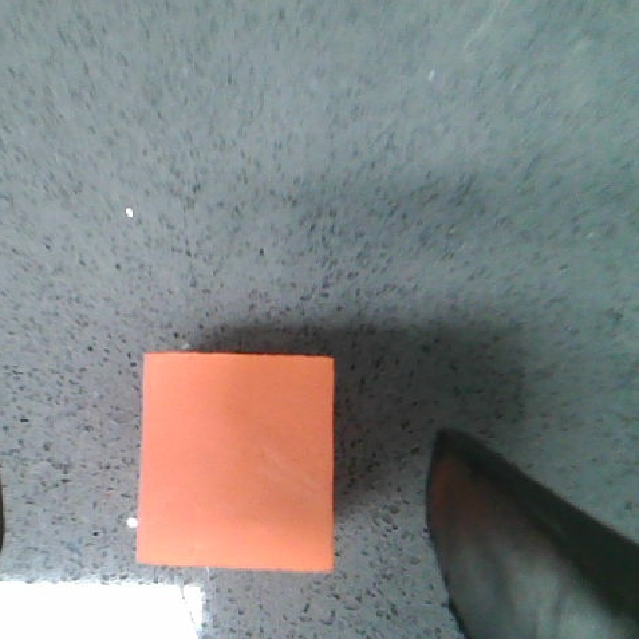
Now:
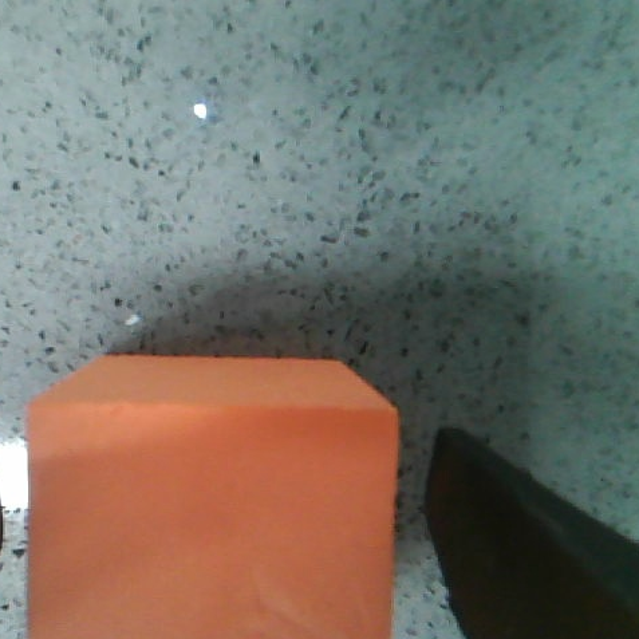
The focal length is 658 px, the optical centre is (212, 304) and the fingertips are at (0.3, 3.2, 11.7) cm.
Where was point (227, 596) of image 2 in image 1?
[246, 453]
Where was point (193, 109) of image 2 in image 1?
[224, 224]
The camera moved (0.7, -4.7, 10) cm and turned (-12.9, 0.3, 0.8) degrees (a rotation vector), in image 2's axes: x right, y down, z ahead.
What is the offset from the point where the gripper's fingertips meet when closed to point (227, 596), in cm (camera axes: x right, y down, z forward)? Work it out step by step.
Match in image 1: (246, 453)
Lens distortion: small
Corrected for the turn = (246, 453) rotated by (12.9, -0.3, -0.8) degrees = (243, 302)
Parallax in y = 302 − 596 = -294 px
Pixels from centre = 302 − 304 = -2 px
Depth = (focal length × move down − pixels from centre × move ahead) ÷ parallax = (658 × (-4.7) − (-2) × 10) ÷ (-294) = (-3092.6 − (-20)) ÷ (-294) = -3072.6 ÷ (-294) = 10.5 cm
Right of the camera = (x − centre x) × depth ÷ focal length = (227 − 212) × 10.5 ÷ 658 = 0.2 cm
Down from the camera = (y − centre y) × depth ÷ focal length = (596 − 304) × 10.5 ÷ 658 = 4.7 cm
Offset = (right, down, depth) − fingertips = (0.2, 4.7, 10.5) − (0.3, 3.2, 11.7) = (-0.1, 1.5, -1.2) cm
Between the fingers? yes
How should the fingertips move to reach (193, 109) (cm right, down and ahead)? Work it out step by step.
Match in image 1: (224, 224)
Lens distortion: small
Corrected for the turn = (224, 224) rotated by (12.9, -0.3, -0.8) degrees = (219, 67)
Parallax in y = 67 − 109 = -42 px
Pixels from centre = 67 − 304 = -237 px
Depth = (focal length × move down − pixels from centre × move ahead) ÷ parallax = (658 × (-4.7) − (-237) × 10) ÷ (-42) = (-3092.6 − (-2370)) ÷ (-42) = -722.6 ÷ (-42) = 17.2 cm
Right of the camera = (x − centre x) × depth ÷ focal length = (193 − 212) × 17.2 ÷ 658 = -0.5 cm
Down from the camera = (y − centre y) × depth ÷ focal length = (109 − 304) × 17.2 ÷ 658 = -5.1 cm
Offset = (right, down, depth) − fingertips = (-0.5, -5.1, 17.2) − (0.3, 3.2, 11.7) = (-0.8, -8.3, 5.5) cm
Between the fingers? no
